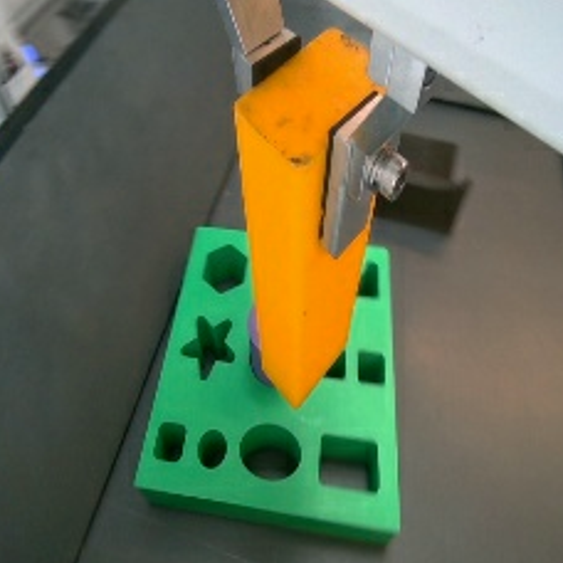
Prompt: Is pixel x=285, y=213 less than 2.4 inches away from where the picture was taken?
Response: no

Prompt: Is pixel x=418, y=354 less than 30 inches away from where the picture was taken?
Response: yes

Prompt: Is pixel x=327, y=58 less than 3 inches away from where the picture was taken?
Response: no

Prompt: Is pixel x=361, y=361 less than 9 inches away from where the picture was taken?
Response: no

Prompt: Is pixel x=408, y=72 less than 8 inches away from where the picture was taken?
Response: yes

